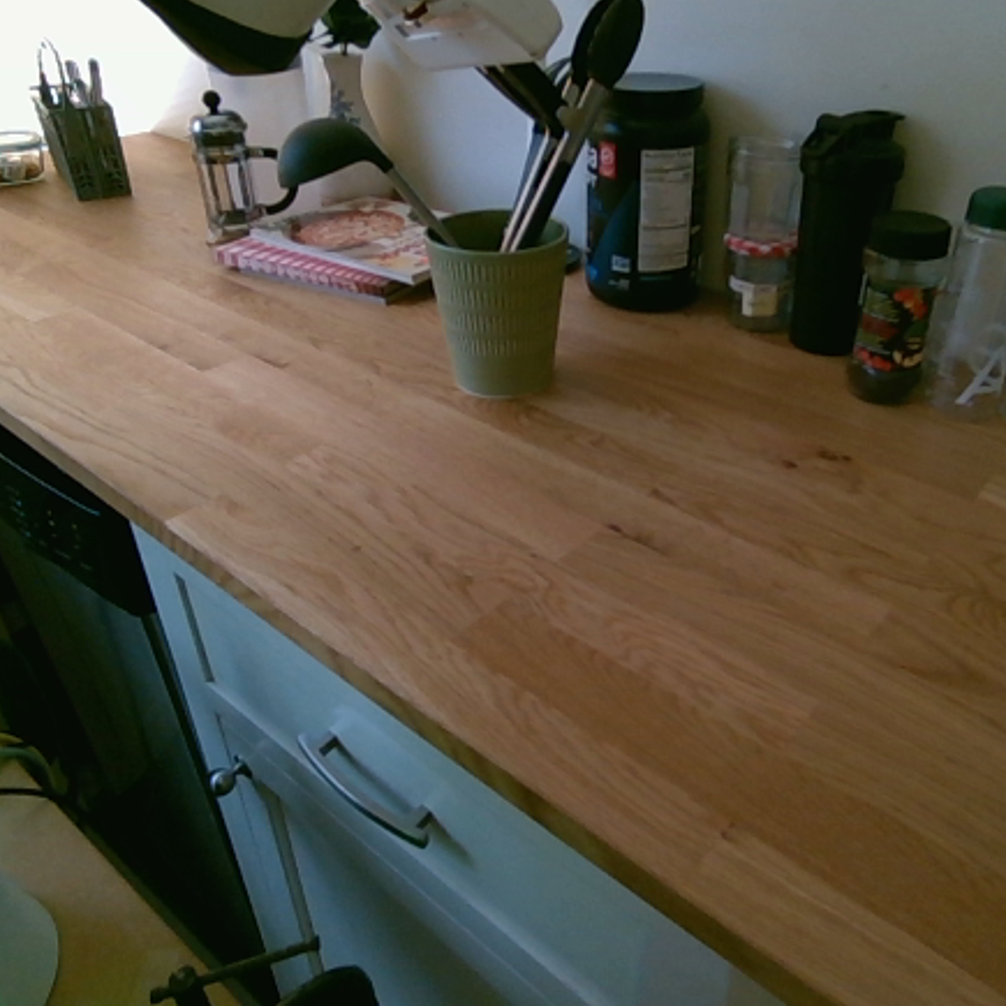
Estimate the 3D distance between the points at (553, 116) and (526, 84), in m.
0.04
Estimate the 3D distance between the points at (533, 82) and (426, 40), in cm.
9.2
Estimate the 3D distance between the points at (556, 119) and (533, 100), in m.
0.03
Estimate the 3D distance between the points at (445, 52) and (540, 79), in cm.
7.9
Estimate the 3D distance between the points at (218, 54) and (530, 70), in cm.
26.2
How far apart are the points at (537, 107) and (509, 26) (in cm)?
12.4
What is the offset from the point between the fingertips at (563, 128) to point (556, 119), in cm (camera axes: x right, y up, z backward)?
-0.5, 0.2, 1.7
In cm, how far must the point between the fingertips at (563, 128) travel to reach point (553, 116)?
2.1
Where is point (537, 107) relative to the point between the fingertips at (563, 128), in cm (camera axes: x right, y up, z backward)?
-2.0, 0.5, 3.4
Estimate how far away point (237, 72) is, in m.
0.58
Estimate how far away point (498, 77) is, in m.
0.74
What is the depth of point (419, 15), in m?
0.67
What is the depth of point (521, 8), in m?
0.63
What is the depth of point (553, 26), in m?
0.65
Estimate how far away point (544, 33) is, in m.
0.64
